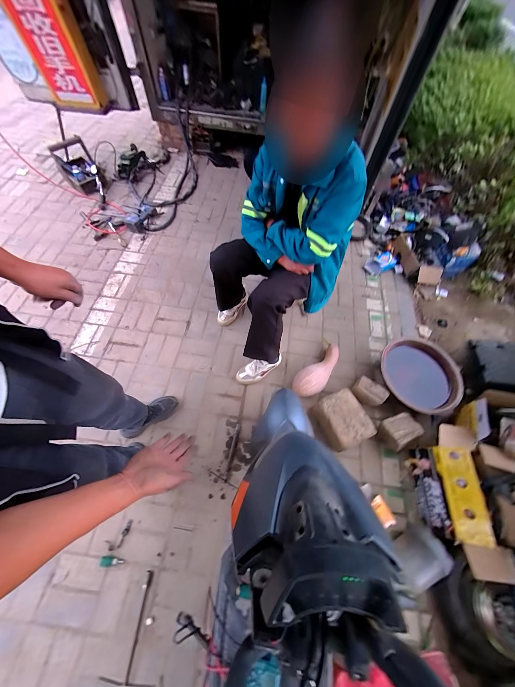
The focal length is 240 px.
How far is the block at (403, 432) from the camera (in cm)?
115.0
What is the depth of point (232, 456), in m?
1.15
